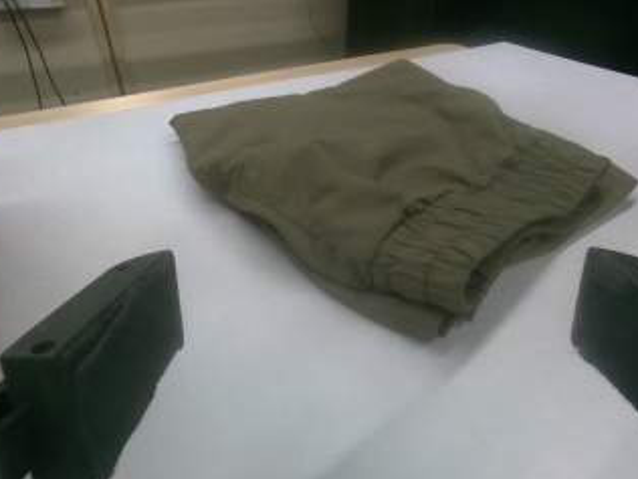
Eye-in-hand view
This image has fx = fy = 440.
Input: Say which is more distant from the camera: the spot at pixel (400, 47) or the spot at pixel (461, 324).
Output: the spot at pixel (400, 47)
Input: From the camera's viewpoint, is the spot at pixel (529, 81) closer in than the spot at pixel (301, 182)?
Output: no
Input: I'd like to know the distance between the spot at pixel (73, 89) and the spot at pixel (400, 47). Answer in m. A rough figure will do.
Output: 1.05 m
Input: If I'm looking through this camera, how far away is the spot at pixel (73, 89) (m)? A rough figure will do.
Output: 1.32 m
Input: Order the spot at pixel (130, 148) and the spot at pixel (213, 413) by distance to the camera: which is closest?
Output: the spot at pixel (213, 413)
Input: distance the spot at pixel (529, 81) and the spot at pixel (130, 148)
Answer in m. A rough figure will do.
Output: 0.43 m
